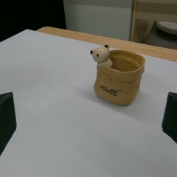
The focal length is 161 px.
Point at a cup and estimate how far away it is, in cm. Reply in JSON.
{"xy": [119, 77], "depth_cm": 24.8}
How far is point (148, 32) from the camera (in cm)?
179.6
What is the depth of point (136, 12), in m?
1.362
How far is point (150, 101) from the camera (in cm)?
29.0
